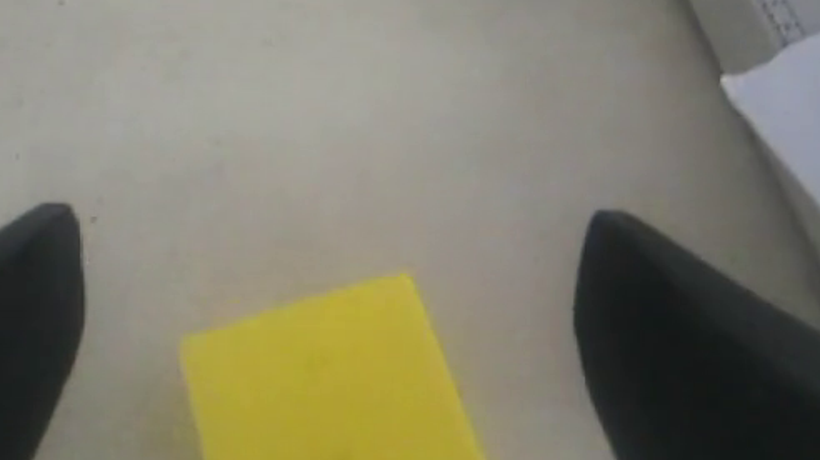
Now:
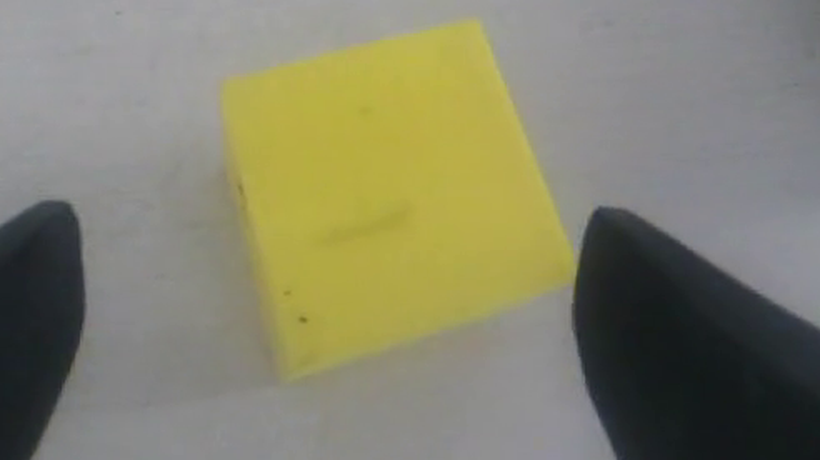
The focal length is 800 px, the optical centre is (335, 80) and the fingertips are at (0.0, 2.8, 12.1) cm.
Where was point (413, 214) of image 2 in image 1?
out of view
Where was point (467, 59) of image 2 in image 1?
[401, 313]
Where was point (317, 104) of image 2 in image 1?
[268, 358]
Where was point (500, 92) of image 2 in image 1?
[430, 346]
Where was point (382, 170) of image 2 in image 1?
[326, 423]
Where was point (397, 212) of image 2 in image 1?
out of view
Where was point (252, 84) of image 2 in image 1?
[209, 340]
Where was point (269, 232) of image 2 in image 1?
out of view
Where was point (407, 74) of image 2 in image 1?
[348, 328]
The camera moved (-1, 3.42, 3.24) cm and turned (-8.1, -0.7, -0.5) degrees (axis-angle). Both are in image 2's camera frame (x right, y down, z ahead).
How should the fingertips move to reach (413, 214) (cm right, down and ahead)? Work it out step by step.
In image 1: out of view, so can't triangulate
Depth ≈ 16.3 cm
Right of the camera = (x - centre x) × depth / focal length = (413 - 335) × 16.3 / 800 = 1.6 cm
Down from the camera = (y - centre y) × depth / focal length = (214 - 80) × 16.3 / 800 = 2.7 cm
Offset = (right, down, depth) - fingertips = (1.6, 2.7, 16.3) - (0.0, 2.8, 12.1) = (1.6, -0.1, 4.2) cm
If I closed now, would that point be between the fingertips? no
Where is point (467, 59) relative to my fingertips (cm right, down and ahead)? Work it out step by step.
In image 1: (401, 313)
Lens distortion: small
Corrected for the turn = (401, 313) rotated by (8.1, 0.7, 0.5) degrees = (407, 195)
Disparity in y = 195 - 59 = 136 px
Pixels from centre = 195 - 80 = 115 px
Depth = (focal length × move down - pixels from centre × move ahead) / disparity = (800 × 3.42 - 115 × 3.24) / 136 = (2736 - 372.6) / 136 = 2363.4 / 136 = 17.4 cm
Right of the camera = (x - centre x) × depth / focal length = (467 - 335) × 17.4 / 800 = 2.9 cm
Down from the camera = (y - centre y) × depth / focal length = (59 - 80) × 17.4 / 800 = -0.5 cm
Offset = (right, down, depth) - fingertips = (2.9, -0.5, 17.4) - (0.0, 2.8, 12.1) = (2.9, -3.3, 5.3) cm
If I closed now, would that point be between the fingertips? no
